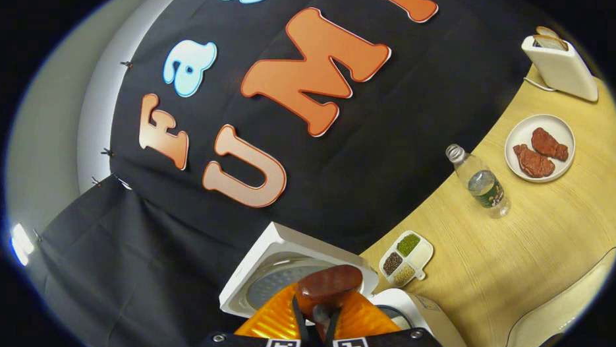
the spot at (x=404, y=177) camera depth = 25.9 inches.
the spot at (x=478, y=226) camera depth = 14.2 inches.
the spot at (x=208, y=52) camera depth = 21.6 inches.
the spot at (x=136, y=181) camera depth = 33.4 inches.
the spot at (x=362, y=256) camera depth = 28.2 inches.
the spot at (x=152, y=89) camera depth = 24.9 inches.
